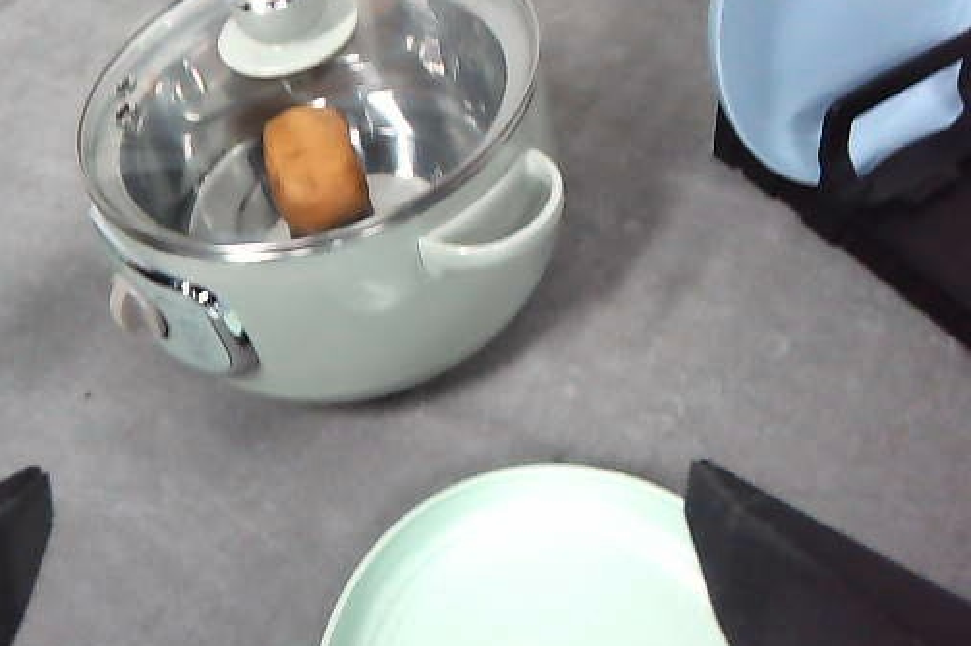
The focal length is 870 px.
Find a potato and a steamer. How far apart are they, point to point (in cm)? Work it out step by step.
Potato: at (317, 168), depth ≈ 46.0 cm
Steamer: at (336, 276), depth ≈ 37.9 cm
Difference across the image ≈ 5.9 cm
Depth difference = 46.0 − 37.9 = 8.1 cm
Total distance = √(difference across the image² + depth difference²) = √(5.9² + 8.1²) = 10.0 cm
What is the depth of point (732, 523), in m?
0.107
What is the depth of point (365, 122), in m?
0.541
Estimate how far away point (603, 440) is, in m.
0.432
